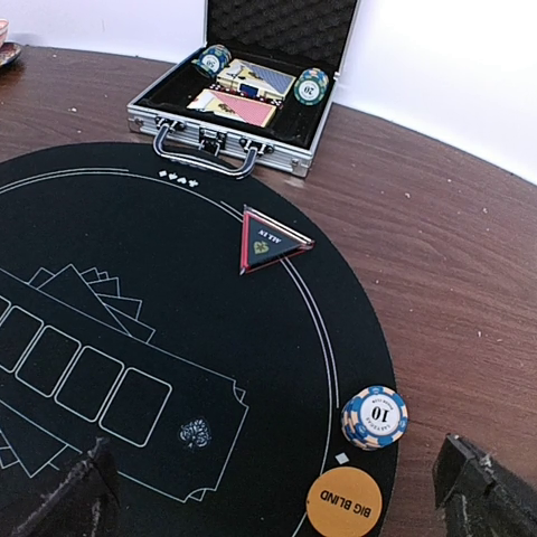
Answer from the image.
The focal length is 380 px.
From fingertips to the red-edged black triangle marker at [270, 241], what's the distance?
roughly 231 mm
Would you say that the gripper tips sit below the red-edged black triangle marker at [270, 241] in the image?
yes
